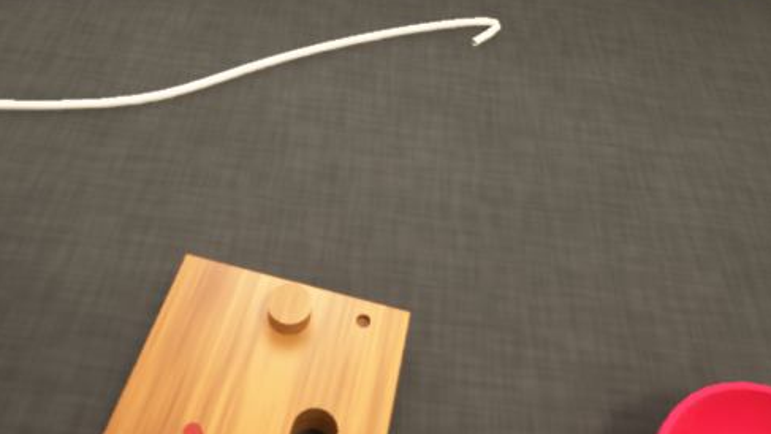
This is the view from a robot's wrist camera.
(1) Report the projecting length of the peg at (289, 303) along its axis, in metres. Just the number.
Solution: 0.013
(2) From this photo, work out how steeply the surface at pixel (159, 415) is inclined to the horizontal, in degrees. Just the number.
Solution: 0
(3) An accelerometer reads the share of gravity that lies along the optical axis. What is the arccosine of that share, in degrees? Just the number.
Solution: 35
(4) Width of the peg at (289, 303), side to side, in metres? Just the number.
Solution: 0.021
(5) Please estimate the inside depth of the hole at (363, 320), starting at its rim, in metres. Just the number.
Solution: 0.005
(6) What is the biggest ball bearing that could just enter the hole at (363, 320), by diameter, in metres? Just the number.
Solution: 0.007
